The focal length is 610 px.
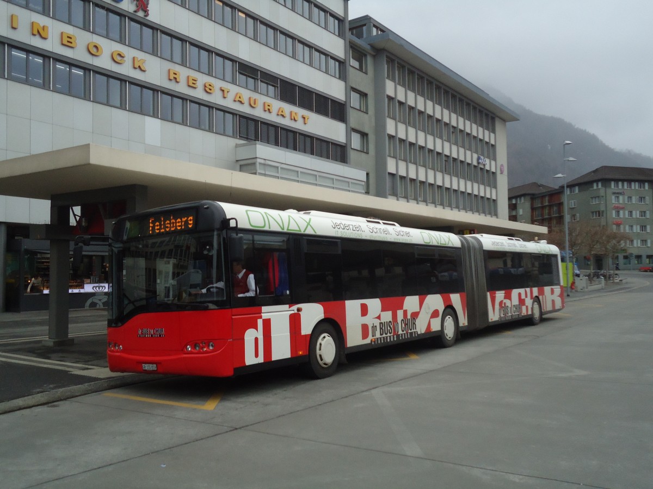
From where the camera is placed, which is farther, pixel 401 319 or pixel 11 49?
pixel 11 49

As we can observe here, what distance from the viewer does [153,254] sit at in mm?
9227

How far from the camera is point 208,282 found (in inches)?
341

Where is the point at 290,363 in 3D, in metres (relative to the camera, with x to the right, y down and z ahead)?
(-0.57, 1.90, 9.69)

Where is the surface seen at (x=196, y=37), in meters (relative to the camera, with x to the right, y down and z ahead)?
(-7.19, -11.50, 33.75)

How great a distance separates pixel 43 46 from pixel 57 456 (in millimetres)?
26217

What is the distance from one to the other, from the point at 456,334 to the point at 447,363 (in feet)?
10.4

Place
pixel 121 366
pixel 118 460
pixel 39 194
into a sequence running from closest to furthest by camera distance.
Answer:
1. pixel 118 460
2. pixel 121 366
3. pixel 39 194

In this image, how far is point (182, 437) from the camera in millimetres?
6680

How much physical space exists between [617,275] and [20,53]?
71.2 m

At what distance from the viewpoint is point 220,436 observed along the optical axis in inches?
263

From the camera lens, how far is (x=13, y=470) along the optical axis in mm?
5586

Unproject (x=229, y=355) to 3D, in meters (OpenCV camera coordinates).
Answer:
(-1.36, 1.56, 8.59)

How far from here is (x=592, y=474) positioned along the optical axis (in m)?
5.17

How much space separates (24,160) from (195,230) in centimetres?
543

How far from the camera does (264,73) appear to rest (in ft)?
124

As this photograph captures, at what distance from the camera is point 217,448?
243 inches

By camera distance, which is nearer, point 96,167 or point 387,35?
point 96,167

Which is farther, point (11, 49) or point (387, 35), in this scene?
point (387, 35)

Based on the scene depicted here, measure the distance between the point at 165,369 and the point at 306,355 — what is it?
2.32 meters

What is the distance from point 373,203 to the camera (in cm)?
1934

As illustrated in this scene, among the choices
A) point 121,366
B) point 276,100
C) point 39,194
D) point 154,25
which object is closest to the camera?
point 121,366

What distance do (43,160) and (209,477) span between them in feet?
28.5
